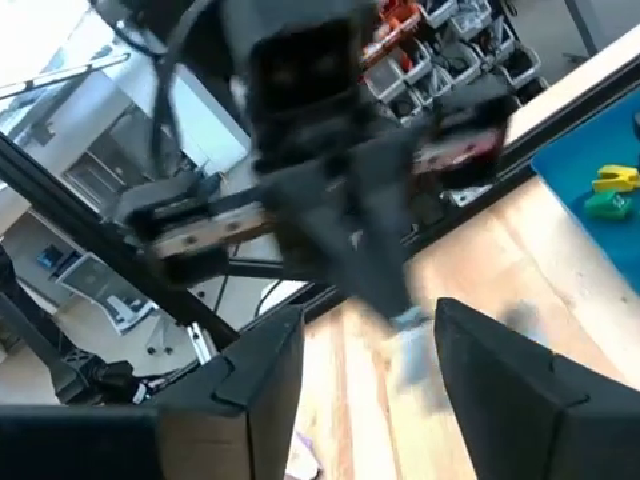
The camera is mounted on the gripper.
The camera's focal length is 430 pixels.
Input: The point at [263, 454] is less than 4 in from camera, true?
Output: yes
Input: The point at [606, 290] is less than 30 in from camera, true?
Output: yes
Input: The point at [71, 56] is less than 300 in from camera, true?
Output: yes
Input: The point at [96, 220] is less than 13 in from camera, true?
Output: no
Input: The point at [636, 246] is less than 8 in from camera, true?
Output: no
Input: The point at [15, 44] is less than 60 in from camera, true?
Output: no
